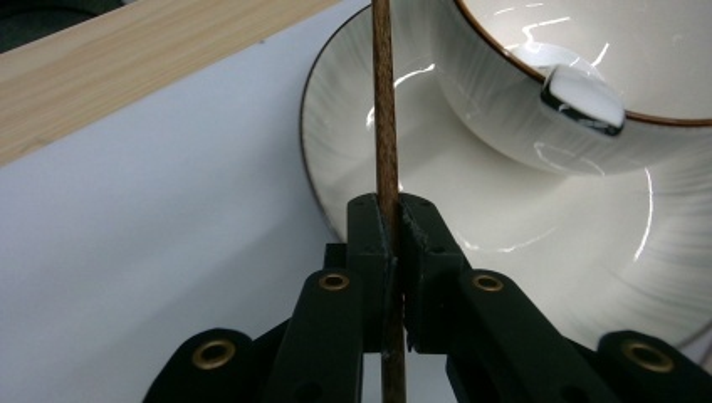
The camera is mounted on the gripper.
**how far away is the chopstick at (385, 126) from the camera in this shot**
About 0.108 metres.

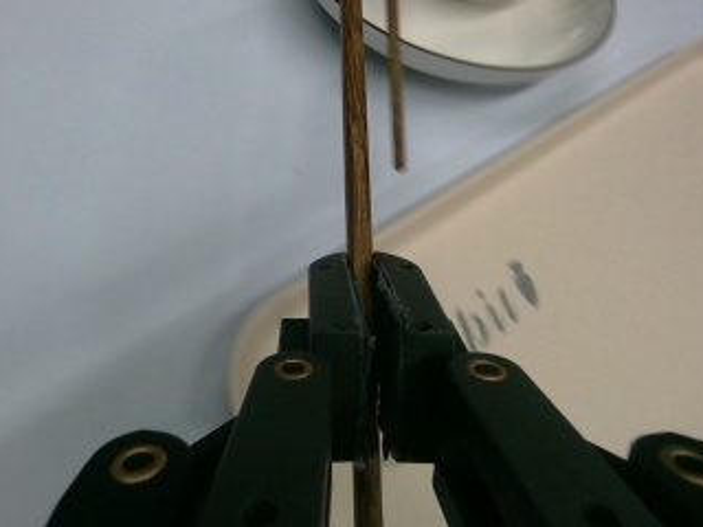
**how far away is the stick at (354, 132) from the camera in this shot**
About 0.106 metres.

